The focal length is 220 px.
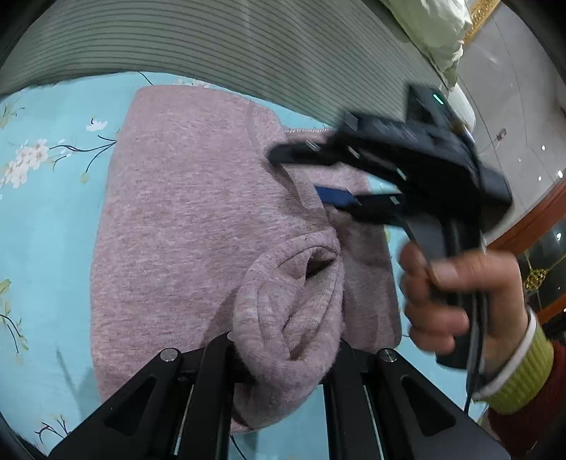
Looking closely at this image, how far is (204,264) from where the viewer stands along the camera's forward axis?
0.440 ft

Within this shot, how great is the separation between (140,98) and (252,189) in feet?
0.579

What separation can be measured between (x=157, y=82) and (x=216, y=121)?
12.8cm

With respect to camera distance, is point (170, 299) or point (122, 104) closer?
point (170, 299)

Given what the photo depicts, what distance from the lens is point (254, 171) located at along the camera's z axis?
0.600 feet

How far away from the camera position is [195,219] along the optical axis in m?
0.144

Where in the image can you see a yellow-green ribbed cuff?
(524, 375)

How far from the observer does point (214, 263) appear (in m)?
0.136

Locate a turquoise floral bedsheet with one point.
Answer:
(46, 226)

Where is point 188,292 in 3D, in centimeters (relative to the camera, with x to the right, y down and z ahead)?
(-5.5, 3.4, 12.3)

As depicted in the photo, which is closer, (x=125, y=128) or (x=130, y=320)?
(x=130, y=320)

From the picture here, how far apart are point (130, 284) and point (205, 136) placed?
142mm

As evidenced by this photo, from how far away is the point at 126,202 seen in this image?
0.128 metres

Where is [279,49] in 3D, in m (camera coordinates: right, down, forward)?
(0.001, -0.266, 0.226)

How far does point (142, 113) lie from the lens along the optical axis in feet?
0.555

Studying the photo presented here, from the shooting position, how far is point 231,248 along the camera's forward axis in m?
0.144

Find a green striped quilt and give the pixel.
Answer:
(248, 53)

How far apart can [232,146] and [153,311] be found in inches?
6.01

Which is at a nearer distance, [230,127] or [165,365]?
[165,365]

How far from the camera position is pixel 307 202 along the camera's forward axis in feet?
0.586

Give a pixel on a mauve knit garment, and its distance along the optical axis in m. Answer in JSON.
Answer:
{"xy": [170, 212], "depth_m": 0.137}
